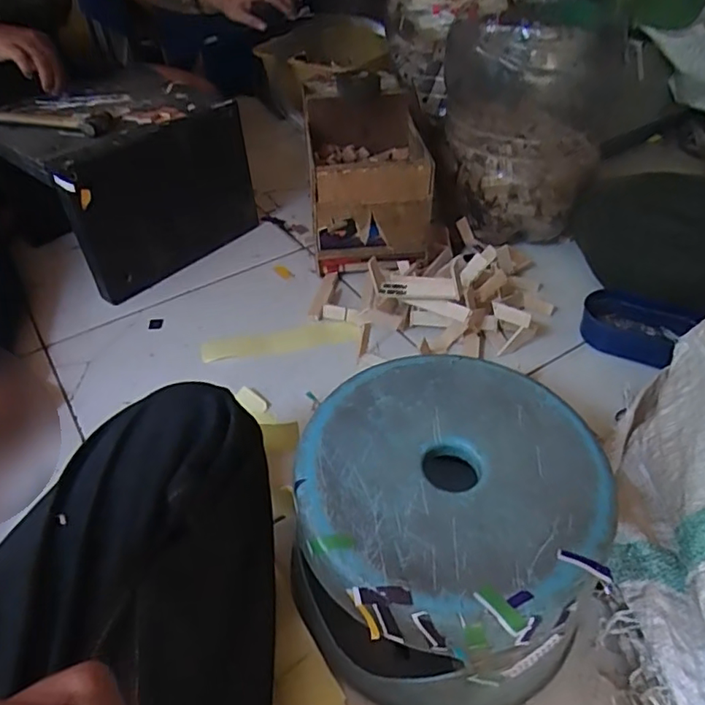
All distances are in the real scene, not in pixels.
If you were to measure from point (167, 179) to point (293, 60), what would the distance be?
0.504 m

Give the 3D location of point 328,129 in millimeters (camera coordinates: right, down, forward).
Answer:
(-34, -322, 830)

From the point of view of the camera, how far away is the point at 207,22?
1.119m

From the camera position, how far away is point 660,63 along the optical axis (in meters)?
0.969

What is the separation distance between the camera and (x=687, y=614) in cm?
42.1

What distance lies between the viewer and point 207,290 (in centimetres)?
83.5

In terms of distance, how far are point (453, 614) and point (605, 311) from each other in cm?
53.0

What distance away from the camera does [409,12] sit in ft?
2.973

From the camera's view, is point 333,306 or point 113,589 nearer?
point 113,589

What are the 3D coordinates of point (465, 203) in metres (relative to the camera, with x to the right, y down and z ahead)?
(0.166, -0.220, 0.848)

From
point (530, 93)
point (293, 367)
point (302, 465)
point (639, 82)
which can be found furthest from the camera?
point (639, 82)

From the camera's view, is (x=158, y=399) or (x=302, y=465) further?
(x=158, y=399)

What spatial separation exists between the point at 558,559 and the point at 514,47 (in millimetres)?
650

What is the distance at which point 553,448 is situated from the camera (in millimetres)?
427

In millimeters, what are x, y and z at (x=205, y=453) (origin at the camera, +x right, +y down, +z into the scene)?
(-103, 71, 403)

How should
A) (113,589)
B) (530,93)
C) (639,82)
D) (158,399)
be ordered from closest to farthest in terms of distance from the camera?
(113,589), (158,399), (530,93), (639,82)

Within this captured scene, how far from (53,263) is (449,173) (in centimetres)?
62.9

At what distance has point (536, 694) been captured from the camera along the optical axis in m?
0.449

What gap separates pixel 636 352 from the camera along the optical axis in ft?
2.365

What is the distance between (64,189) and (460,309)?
19.89 inches

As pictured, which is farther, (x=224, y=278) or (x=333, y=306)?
(x=224, y=278)

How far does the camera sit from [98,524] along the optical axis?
1.254 feet

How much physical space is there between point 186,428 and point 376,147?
1.931 ft
